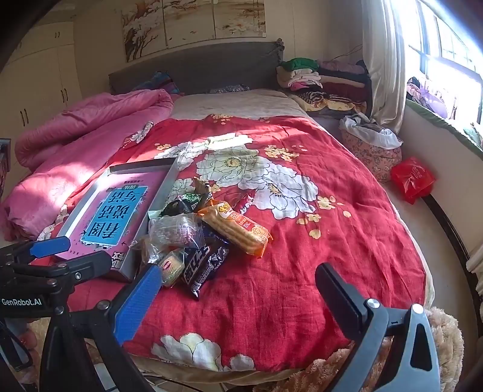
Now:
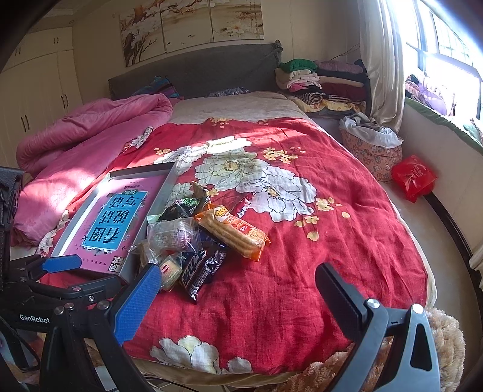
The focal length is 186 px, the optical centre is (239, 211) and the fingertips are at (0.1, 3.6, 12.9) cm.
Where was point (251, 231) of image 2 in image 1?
[254, 228]
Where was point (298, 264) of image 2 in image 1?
[301, 261]
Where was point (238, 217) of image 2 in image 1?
[240, 214]
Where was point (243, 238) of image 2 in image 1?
[246, 235]
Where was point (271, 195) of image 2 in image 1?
[273, 192]
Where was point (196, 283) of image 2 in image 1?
[199, 279]
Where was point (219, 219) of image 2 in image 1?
[223, 215]
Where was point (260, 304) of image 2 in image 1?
[263, 301]
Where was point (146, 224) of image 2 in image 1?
[147, 220]
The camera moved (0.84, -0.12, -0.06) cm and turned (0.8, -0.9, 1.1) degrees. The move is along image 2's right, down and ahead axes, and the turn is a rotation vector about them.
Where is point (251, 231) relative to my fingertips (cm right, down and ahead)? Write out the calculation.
In image 1: (254, 228)
Lens distortion: small
With the camera's turn undone = (254, 228) rotated by (-0.8, 0.9, -1.1) degrees = (257, 230)
Disparity in x = 257 - 251 = 6 px, too small to triangulate
Estimated depth ≈ 24.3 cm
Right of the camera = (x - centre x) · depth / focal length = (251 - 239) · 24.3 / 186 = 1.6 cm
Down from the camera = (y - centre y) · depth / focal length = (231 - 211) · 24.3 / 186 = 2.6 cm
Offset = (right, down, depth) - fingertips = (1.6, 2.6, 24.3) - (0.1, 3.6, 12.9) = (1.5, -1.0, 11.4) cm
Between the fingers? no
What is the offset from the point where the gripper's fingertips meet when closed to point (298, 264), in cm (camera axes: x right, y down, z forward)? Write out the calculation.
In image 1: (301, 261)
Lens distortion: small
With the camera's turn undone = (301, 261) rotated by (-0.8, 0.9, -1.1) degrees = (305, 263)
Disparity in x = 305 - 298 = 7 px, too small to triangulate
Estimated depth ≈ 21.6 cm
Right of the camera ≈ 7.4 cm
Down from the camera ≈ 6.6 cm
Offset = (right, down, depth) - fingertips = (7.4, 6.6, 21.6) - (0.1, 3.6, 12.9) = (7.3, 3.0, 8.7) cm
Between the fingers? no
